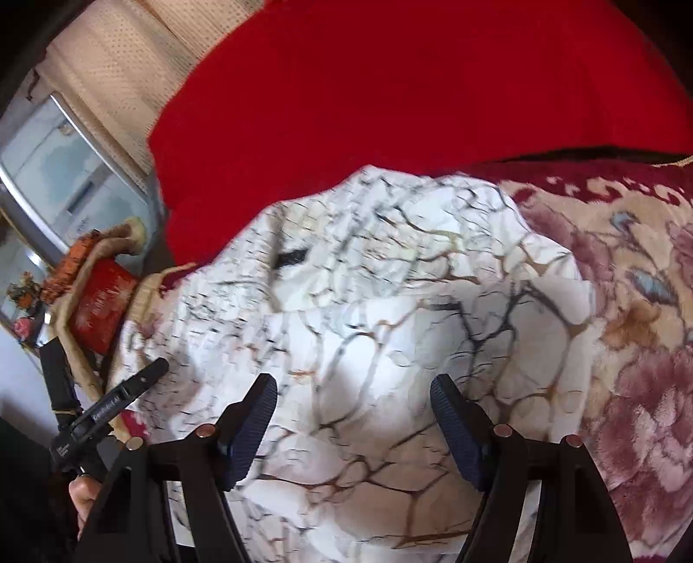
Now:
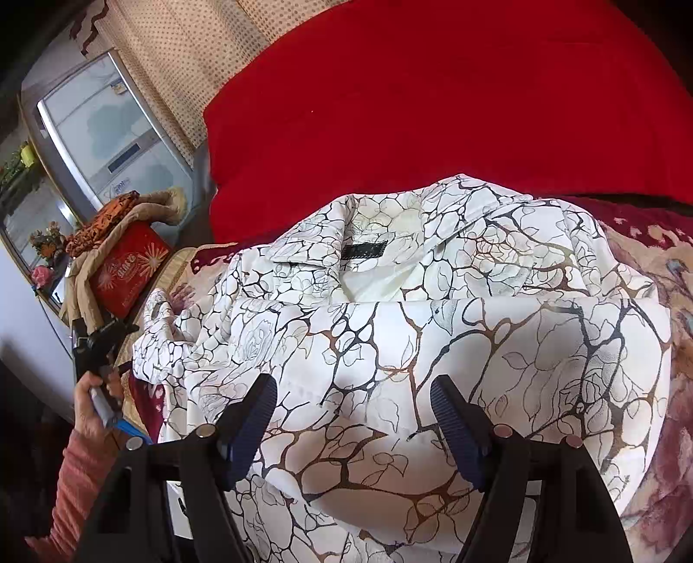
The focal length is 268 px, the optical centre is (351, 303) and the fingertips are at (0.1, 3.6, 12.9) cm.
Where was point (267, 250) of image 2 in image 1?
[207, 272]
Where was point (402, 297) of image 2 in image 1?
[311, 303]
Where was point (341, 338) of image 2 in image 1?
[262, 349]
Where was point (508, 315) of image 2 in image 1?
[384, 316]
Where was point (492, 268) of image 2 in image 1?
[377, 265]
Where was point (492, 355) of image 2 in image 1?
[379, 355]
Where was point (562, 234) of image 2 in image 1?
[450, 217]
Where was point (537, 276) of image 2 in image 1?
[422, 268]
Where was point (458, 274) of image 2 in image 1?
[351, 275]
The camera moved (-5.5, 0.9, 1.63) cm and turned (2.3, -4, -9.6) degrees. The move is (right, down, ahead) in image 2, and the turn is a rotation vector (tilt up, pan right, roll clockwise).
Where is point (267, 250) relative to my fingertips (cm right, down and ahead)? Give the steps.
Same point in image 1: (207, 272)
Lens distortion: too large to triangulate
Depth ≈ 32.6 cm
Right of the camera ≈ -10.8 cm
Down from the camera ≈ -6.8 cm
Offset = (right, down, depth) - fingertips = (-10.8, -6.8, 32.6) - (0.1, 3.6, 12.9) = (-10.9, -10.4, 19.7) cm
If I closed now, would that point be between the fingertips? no
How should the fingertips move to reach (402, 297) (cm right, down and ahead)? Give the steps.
Same point in image 1: (311, 303)
Lens distortion: small
With the camera's turn undone = (311, 303) rotated by (-2.3, 4, 9.6) degrees = (330, 309)
Shift in x = 330 - 402 = -72 px
Pixels from centre = 330 - 351 = -21 px
Depth = (focal length · move right - pixels from centre · move ahead) / shift = (268 · (-5.5) - (-21) · 1.63) / (-72) = (-1474 - (-34.23)) / (-72) = -1439.77 / (-72) = 20.0 cm
Right of the camera = (x - centre x) · depth / focal length = (402 - 351) · 20.0 / 268 = 3.8 cm
Down from the camera = (y - centre y) · depth / focal length = (297 - 303) · 20.0 / 268 = -0.4 cm
Offset = (right, down, depth) - fingertips = (3.8, -0.4, 20.0) - (0.1, 3.6, 12.9) = (3.7, -4.0, 7.1) cm
If I closed now, would that point be between the fingertips? no
